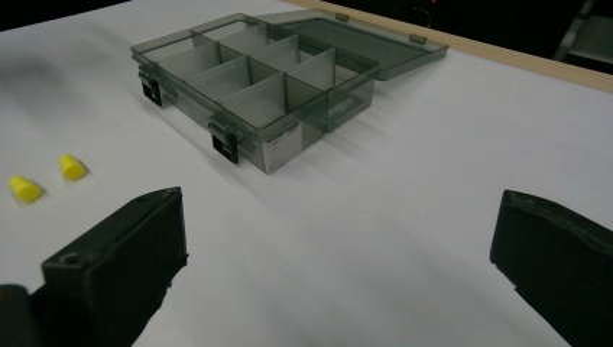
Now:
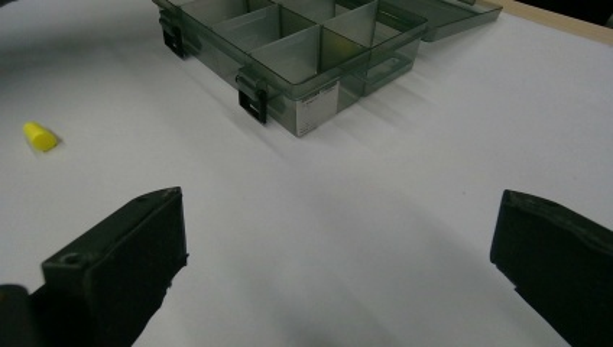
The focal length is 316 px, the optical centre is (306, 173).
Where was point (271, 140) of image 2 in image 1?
[243, 179]
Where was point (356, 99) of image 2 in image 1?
[320, 135]
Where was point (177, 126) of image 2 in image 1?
[156, 171]
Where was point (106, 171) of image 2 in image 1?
[88, 217]
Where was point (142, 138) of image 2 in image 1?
[123, 184]
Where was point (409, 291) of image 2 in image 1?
[370, 309]
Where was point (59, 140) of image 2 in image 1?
[44, 191]
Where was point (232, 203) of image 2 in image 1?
[207, 239]
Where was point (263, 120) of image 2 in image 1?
[236, 161]
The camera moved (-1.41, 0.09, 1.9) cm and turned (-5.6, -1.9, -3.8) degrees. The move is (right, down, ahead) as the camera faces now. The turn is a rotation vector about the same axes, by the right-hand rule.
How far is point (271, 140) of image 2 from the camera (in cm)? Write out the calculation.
In image 1: (243, 179)
Lens distortion: small
With the camera's turn undone = (243, 179) rotated by (5.6, 1.9, 3.8) degrees = (254, 144)
Shift in x = 254 - 271 = -17 px
Pixels from centre = 254 - 306 = -52 px
Depth = (focal length · move right - pixels from centre · move ahead) / shift = (316 · (-1.41) - (-52) · 1.9) / (-17) = (-445.56 - (-98.8)) / (-17) = -346.76 / (-17) = 20.4 cm
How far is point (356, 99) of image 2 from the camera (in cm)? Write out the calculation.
In image 1: (320, 135)
Lens distortion: small
With the camera's turn undone = (320, 135) rotated by (5.6, 1.9, 3.8) degrees = (334, 104)
Shift in x = 334 - 356 = -22 px
Pixels from centre = 334 - 306 = 28 px
Depth = (focal length · move right - pixels from centre · move ahead) / shift = (316 · (-1.41) - 28 · 1.9) / (-22) = (-445.56 - 53.2) / (-22) = -498.76 / (-22) = 22.7 cm
